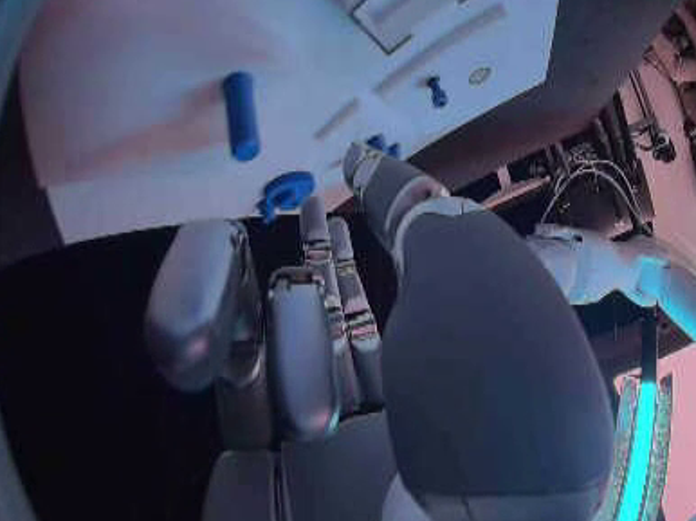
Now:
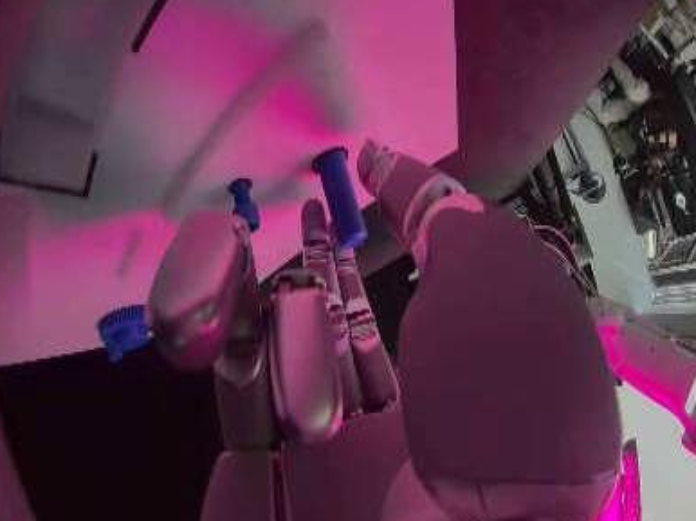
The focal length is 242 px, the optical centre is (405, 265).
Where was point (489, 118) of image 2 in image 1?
[569, 62]
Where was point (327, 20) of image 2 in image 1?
[505, 4]
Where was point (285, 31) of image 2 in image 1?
[488, 5]
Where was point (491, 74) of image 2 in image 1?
[573, 34]
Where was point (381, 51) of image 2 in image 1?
[521, 20]
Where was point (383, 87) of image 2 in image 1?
[517, 38]
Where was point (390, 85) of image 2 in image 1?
[520, 37]
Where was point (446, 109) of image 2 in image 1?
[544, 53]
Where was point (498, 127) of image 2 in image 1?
[575, 69]
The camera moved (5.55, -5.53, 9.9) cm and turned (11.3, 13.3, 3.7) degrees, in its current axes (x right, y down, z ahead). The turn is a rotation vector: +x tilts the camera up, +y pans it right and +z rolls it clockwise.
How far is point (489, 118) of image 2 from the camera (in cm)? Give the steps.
Same point in image 1: (569, 62)
Lens distortion: too large to triangulate
Estimated depth ~ 19.4 cm
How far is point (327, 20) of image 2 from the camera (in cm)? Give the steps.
Same point in image 1: (505, 4)
Lens distortion: too large to triangulate
Estimated depth ~ 6.6 cm
